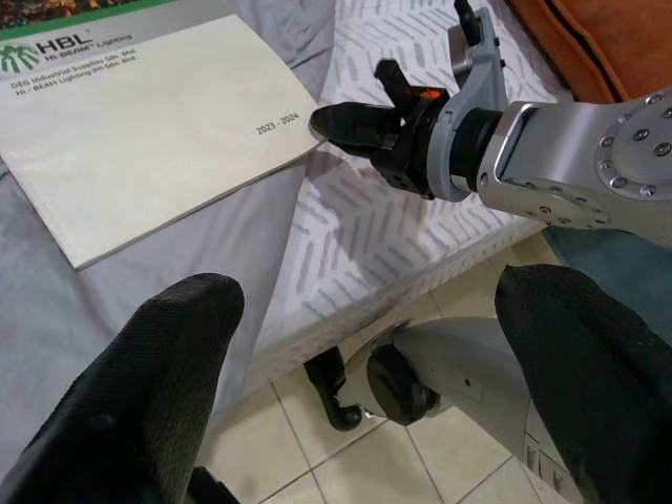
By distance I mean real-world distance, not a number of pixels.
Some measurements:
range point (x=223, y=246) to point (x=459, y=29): 0.19m
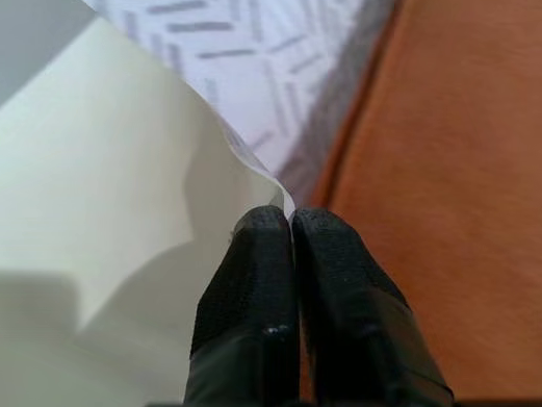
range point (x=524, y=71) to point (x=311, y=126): 0.11m
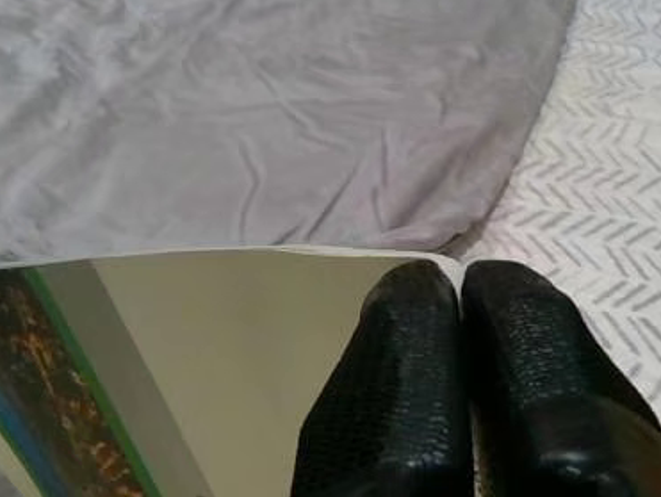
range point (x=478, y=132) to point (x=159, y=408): 0.42m
